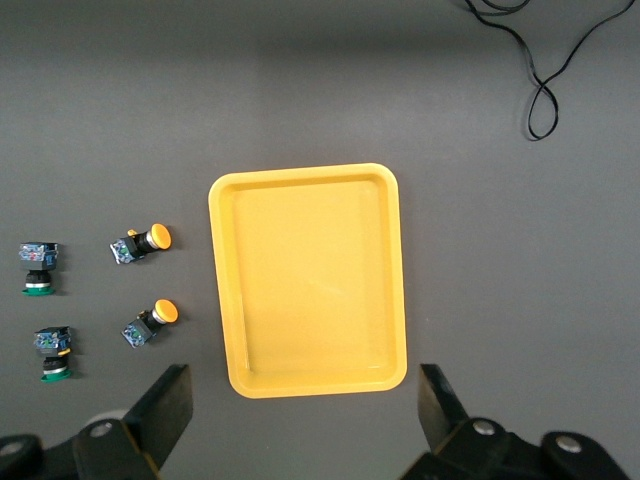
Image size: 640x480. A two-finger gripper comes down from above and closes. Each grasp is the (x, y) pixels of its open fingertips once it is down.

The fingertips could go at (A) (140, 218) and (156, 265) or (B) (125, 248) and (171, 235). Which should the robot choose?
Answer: A

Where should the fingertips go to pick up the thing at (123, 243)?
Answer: [[143, 228], [150, 260]]

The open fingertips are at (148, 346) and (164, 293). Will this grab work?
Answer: Yes

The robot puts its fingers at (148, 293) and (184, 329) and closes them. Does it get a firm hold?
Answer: Yes

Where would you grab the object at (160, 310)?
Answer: [[139, 305], [166, 334]]

